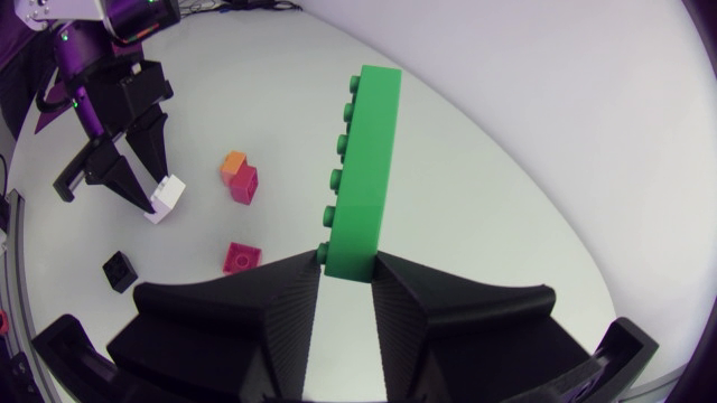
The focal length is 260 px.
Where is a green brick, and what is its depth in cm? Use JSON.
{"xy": [364, 168], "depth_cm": 12.1}
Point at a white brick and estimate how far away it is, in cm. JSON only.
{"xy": [166, 195], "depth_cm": 19.5}
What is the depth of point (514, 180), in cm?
42.5
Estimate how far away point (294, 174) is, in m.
0.313
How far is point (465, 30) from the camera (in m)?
0.417
